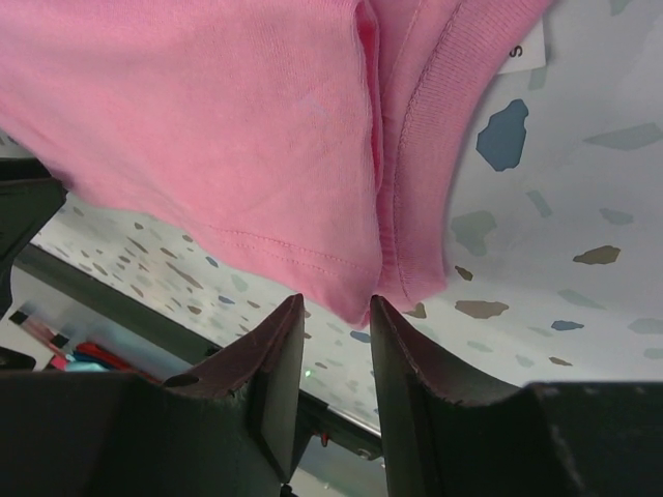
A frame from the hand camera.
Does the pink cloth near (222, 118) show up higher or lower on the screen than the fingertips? Higher
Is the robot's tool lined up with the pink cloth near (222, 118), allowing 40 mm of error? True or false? False
